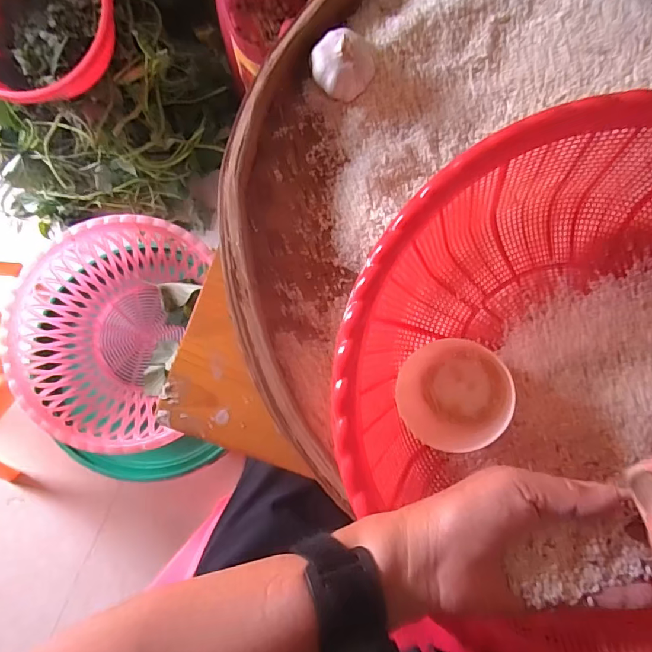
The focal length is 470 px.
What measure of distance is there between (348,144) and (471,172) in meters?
0.184

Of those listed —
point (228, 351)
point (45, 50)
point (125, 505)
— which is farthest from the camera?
point (125, 505)

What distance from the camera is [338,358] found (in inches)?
11.55

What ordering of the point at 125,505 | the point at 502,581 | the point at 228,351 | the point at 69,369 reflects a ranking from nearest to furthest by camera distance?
the point at 502,581
the point at 228,351
the point at 69,369
the point at 125,505

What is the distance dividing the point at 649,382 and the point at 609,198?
14.2cm

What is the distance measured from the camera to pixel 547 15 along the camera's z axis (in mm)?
397

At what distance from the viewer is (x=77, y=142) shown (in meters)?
0.945

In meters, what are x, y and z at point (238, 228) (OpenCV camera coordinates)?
(-0.073, -0.081, 0.389)

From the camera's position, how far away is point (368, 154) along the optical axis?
43.0 centimetres

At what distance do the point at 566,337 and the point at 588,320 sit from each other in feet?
0.074

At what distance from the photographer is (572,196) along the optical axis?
36.1cm

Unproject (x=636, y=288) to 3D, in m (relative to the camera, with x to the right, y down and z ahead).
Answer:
(0.248, -0.030, 0.375)

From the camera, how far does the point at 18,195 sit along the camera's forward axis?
1.060 meters

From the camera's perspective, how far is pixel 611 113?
0.271m

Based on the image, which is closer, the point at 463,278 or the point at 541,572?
the point at 541,572

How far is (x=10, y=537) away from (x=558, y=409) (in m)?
1.138

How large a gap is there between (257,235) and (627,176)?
0.958 feet

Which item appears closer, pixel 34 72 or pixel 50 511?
pixel 34 72

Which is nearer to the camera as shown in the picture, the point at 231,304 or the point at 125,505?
the point at 231,304

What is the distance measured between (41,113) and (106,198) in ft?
0.661

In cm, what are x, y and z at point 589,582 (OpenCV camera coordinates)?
(15.2, 14.8, 27.0)

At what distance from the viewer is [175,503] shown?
0.984 m

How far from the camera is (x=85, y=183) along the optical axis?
38.90 inches
